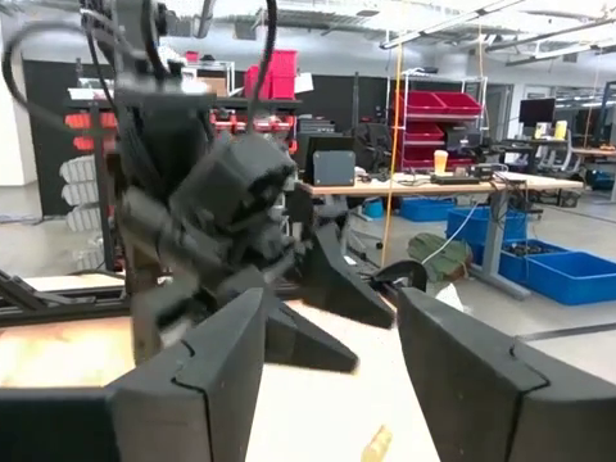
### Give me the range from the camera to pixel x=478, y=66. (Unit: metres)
The camera is 5.16 metres from pixel x=478, y=66.

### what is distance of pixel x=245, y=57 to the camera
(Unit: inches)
I'd estimate 190 inches.

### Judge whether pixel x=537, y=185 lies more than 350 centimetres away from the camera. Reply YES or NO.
NO

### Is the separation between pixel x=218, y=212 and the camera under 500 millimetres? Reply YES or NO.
YES

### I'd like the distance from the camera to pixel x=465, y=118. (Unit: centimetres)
About 465 centimetres.

